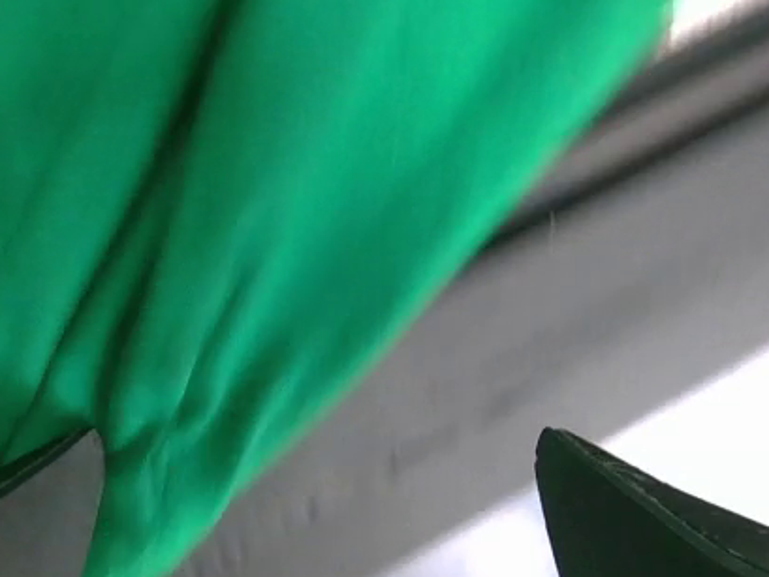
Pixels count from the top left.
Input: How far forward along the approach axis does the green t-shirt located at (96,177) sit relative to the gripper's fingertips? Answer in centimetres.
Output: Approx. 1.4 cm
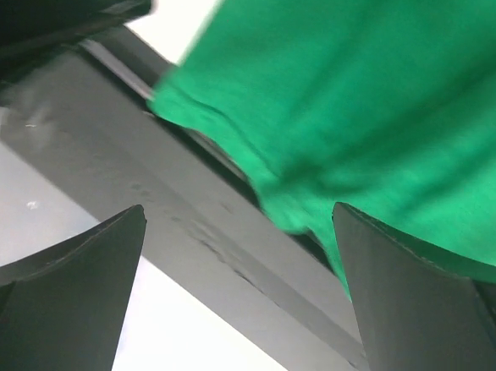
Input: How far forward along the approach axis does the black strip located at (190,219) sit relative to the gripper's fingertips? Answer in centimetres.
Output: Approx. 3.9 cm
